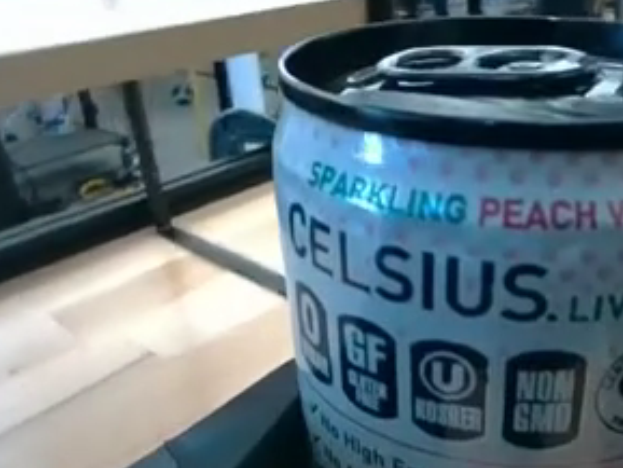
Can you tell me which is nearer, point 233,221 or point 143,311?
point 143,311

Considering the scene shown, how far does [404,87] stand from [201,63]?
14.7 centimetres

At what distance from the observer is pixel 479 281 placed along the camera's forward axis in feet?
0.198

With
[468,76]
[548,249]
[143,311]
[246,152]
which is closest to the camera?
[548,249]

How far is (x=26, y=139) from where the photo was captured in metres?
3.423

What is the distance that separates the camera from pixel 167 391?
0.978 ft

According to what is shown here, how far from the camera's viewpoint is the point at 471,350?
6.3 centimetres

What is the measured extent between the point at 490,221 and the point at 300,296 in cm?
2.6

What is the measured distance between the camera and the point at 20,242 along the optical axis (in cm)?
42.0

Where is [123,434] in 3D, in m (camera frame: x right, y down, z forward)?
(-0.069, 0.076, 0.277)

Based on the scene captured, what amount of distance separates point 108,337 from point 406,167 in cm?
30.6

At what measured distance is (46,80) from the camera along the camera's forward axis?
190 mm

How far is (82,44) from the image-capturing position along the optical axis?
0.194 meters

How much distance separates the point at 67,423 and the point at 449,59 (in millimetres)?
248

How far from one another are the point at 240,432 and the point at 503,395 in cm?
3.1

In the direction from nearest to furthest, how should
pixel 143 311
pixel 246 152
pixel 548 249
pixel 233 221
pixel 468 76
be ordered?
pixel 548 249 → pixel 468 76 → pixel 143 311 → pixel 233 221 → pixel 246 152

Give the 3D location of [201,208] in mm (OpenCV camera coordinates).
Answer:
(-68, -16, 475)

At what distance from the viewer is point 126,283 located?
39.2 cm

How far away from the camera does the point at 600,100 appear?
7.4cm

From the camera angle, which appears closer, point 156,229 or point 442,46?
point 442,46

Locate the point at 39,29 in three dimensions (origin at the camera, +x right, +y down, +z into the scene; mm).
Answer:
(-76, -59, 221)

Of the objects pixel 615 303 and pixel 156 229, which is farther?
pixel 156 229
